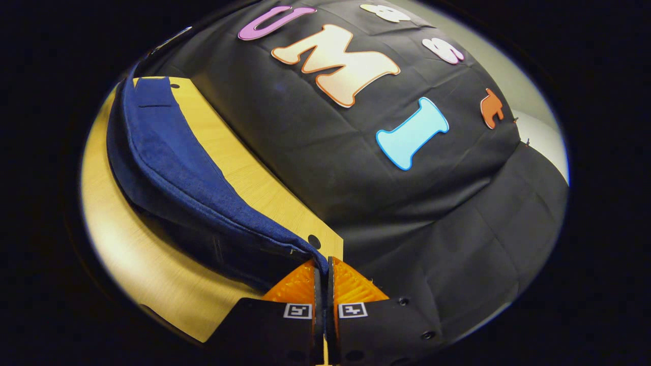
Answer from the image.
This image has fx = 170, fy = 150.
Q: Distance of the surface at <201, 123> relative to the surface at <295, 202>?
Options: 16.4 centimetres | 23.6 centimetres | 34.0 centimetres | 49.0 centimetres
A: 49.0 centimetres
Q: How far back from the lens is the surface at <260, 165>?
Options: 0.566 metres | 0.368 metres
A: 0.566 metres
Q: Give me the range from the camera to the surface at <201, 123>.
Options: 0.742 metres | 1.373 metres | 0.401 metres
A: 0.401 metres
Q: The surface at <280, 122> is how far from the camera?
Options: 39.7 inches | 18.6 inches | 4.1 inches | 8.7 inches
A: 18.6 inches
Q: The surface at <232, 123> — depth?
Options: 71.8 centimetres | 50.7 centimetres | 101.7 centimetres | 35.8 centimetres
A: 50.7 centimetres
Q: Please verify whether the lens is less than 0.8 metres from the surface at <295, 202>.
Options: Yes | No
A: Yes
